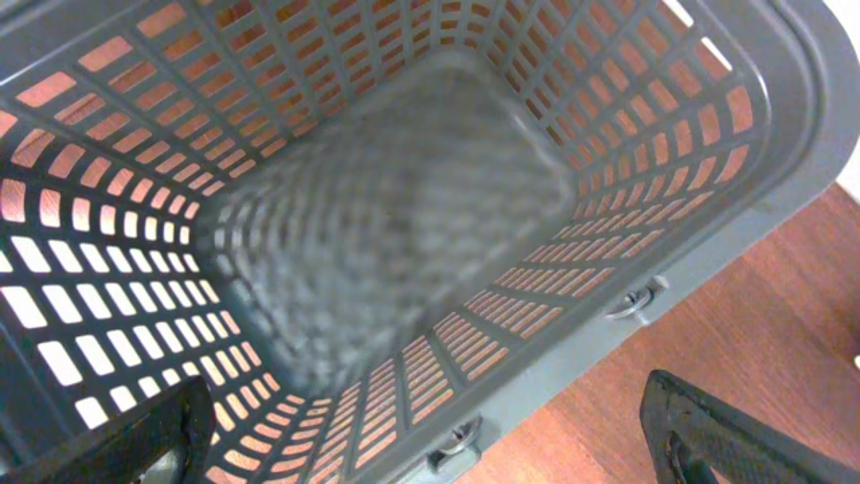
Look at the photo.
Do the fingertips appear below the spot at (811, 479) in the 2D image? No
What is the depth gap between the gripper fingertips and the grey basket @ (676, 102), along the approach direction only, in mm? 239 millimeters
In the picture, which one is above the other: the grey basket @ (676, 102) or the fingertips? The grey basket @ (676, 102)
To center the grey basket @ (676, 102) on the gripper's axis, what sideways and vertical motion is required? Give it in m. Right 0.168 meters; up 0.028 meters
